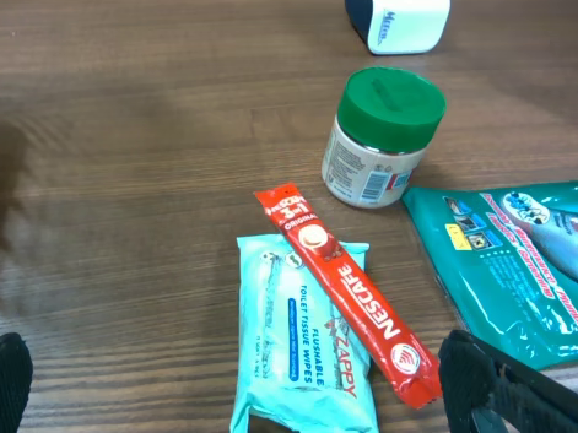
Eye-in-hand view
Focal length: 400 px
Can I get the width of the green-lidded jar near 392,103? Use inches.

~2.4 inches.

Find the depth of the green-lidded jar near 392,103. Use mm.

~254 millimeters.

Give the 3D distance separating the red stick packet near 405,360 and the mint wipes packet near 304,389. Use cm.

~5.4 centimeters.

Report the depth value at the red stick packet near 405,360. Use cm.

~19.9 centimeters.

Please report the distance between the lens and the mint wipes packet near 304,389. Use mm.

~188 millimeters.

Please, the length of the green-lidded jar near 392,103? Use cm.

~10.0 centimeters.

